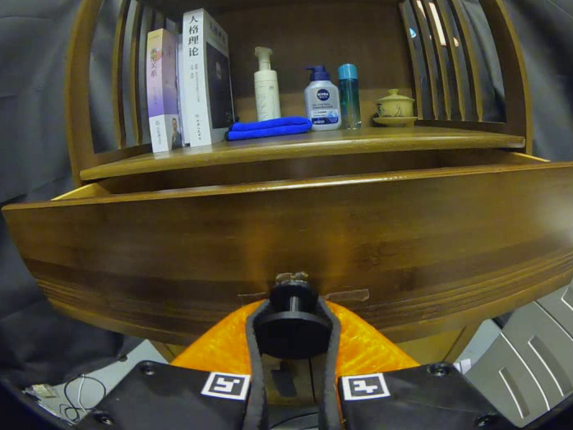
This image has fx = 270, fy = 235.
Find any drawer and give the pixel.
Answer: (302, 236)
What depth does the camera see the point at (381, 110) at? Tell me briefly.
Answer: Roughly 455mm.
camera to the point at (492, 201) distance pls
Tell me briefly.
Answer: That's 127mm.
